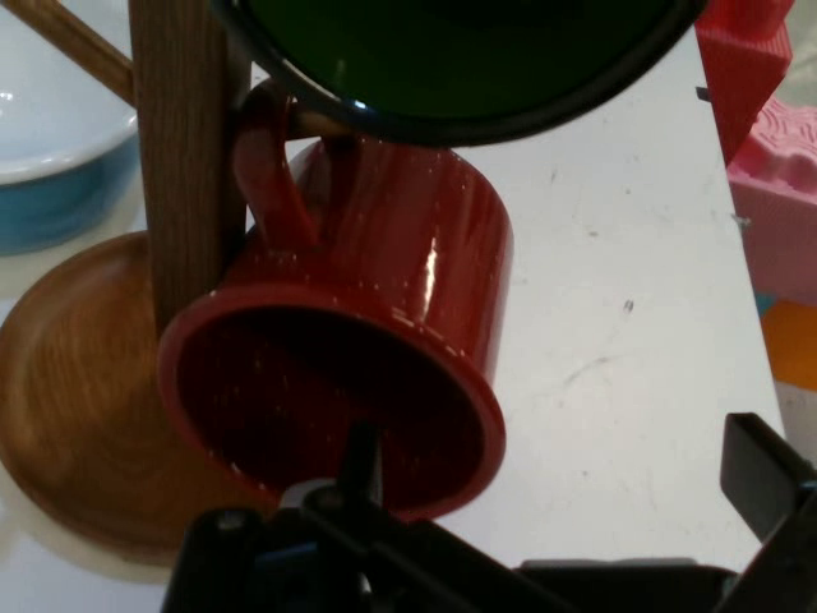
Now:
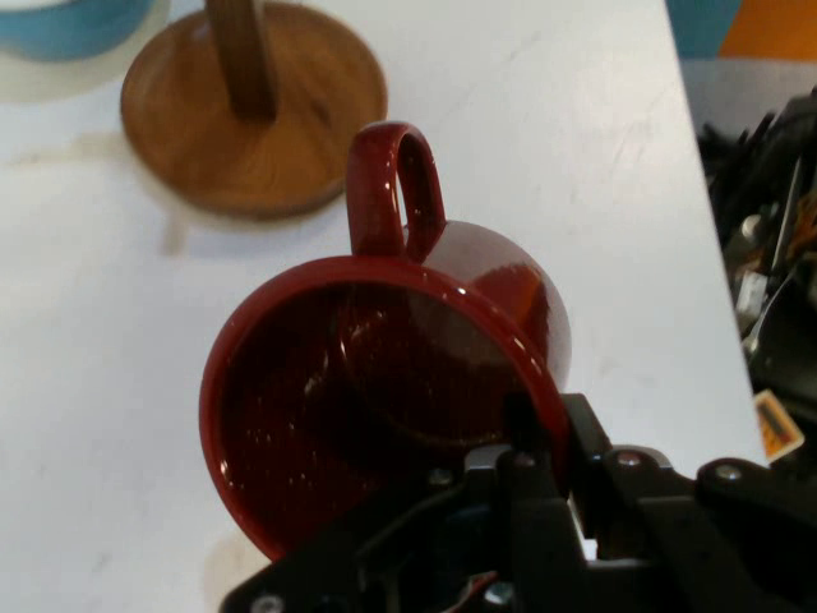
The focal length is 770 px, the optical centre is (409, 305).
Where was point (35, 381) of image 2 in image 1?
out of view
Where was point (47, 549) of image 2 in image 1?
out of view
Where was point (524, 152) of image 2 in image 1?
[575, 532]
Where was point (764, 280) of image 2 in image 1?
out of view
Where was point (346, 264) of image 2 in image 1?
moved
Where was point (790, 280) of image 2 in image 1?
out of view
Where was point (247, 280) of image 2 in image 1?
out of view
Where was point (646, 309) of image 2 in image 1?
out of view
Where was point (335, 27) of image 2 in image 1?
hidden
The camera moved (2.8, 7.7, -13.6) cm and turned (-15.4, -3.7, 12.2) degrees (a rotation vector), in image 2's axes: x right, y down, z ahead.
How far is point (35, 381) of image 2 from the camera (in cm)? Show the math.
Same point in image 1: out of view, so can't triangulate
Estimated depth: about 38.6 cm
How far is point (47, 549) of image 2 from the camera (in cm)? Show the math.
Same point in image 1: out of view, so can't triangulate
Estimated depth: about 35.1 cm
